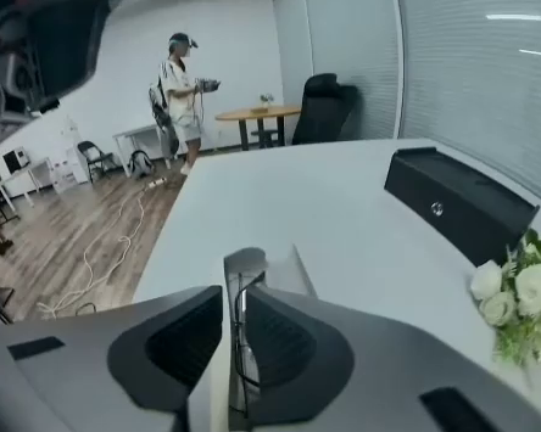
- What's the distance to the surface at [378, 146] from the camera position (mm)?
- About 588mm
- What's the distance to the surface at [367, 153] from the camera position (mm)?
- About 526mm
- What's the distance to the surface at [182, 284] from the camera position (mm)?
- About 196mm
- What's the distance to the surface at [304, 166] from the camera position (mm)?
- About 462mm
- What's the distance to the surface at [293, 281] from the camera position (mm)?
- About 205mm
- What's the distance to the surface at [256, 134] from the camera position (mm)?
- About 1422mm
